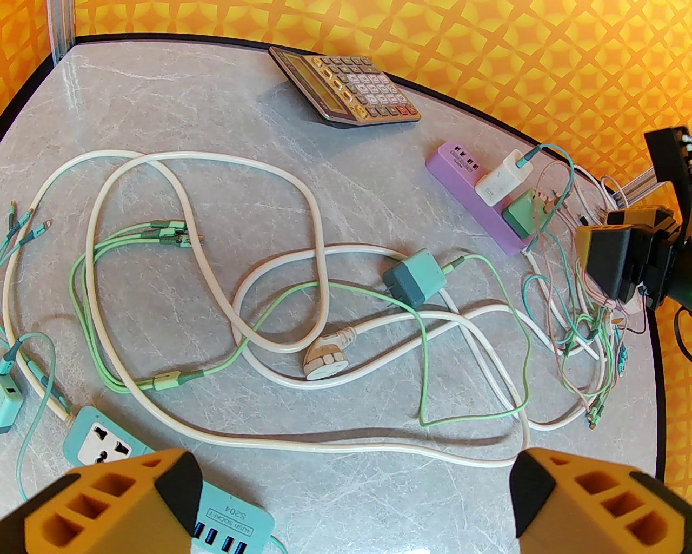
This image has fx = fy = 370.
> After a quarter turn to the left, which edge would the blue socket strip be closer to, the top or bottom?
bottom
> A lid slides in horizontally and hides the loose blue plug only after hiding the blue socket strip. From which side of the image does it enter: right or left?
left
> Printing this photo line by line beginning at the top, would the loose blue plug start printing earlier than the blue socket strip?
yes
> A time-of-flight sensor at the camera times light round trips. Which gives the shorter round trip: the blue socket strip or the loose blue plug?
the blue socket strip
